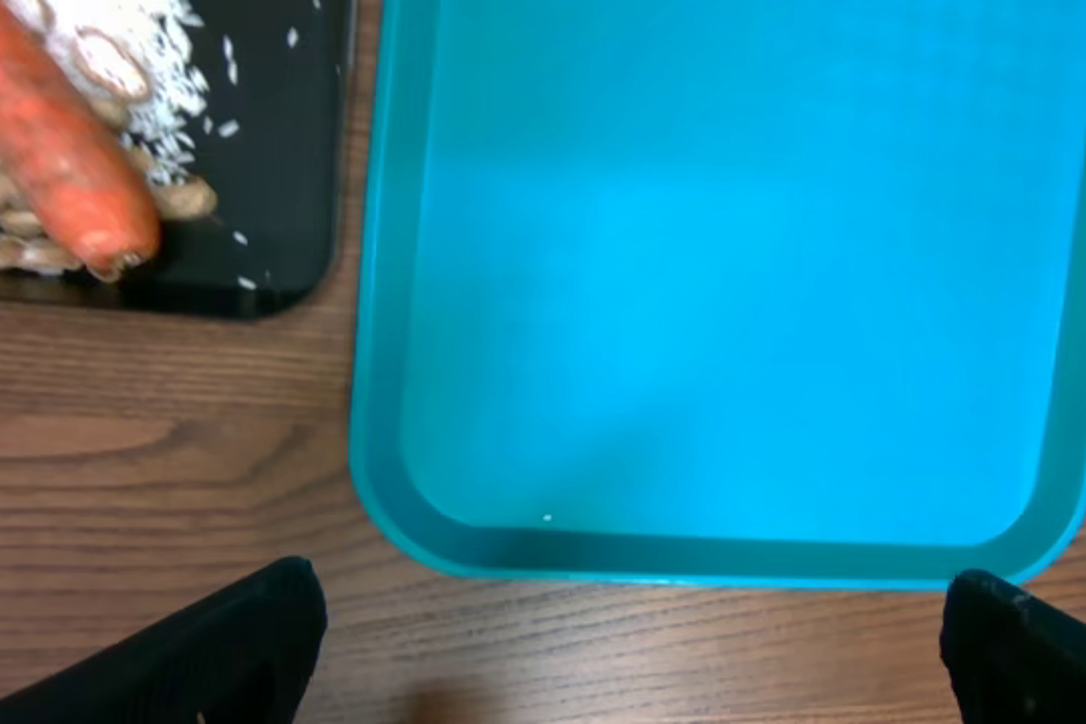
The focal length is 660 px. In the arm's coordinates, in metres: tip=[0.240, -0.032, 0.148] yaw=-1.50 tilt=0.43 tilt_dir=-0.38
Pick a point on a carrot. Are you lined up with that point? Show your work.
Carrot: pixel (55, 147)
Going straight down, the gripper lands at: (553, 425)
Error right in the image ≈ -0.138 m
Error up in the image ≈ 0.086 m
Image right, in the arm's axes = (cos(yaw), sin(yaw)) = (cos(-1.50), sin(-1.50)) = (0.071, -0.997)
Image up, in the arm's axes = (-sin(yaw), cos(yaw)) = (0.997, 0.071)
Move = error right × image right + error up × image up = -0.138 × (0.071, -0.997) + 0.086 × (0.997, 0.071) = (0.076, 0.144) m
Target = tip + move = (0.240, -0.032) + (0.076, 0.144) = (0.316, 0.112) m
Distance to move = √(0.076² + 0.144²) = 0.163 m
Lined up (within 0.02 m)? 0.163 ≥ 0.02, so no
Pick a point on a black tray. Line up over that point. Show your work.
Black tray: pixel (268, 167)
Going straight down, the gripper lands at: (553, 425)
Error right in the image ≈ -0.097 m
Error up in the image ≈ 0.092 m
Image right, in the arm's axes = (cos(yaw), sin(yaw)) = (cos(-1.50), sin(-1.50)) = (0.071, -0.997)
Image up, in the arm's axes = (-sin(yaw), cos(yaw)) = (0.997, 0.071)
Move = error right × image right + error up × image up = -0.097 × (0.071, -0.997) + 0.092 × (0.997, 0.071) = (0.085, 0.103) m
Target = tip + move = (0.240, -0.032) + (0.085, 0.103) = (0.325, 0.071) m
Distance to move = √(0.085² + 0.103²) = 0.134 m
Already lined up (within 0.02 m)? 0.134 ≥ 0.02, so no
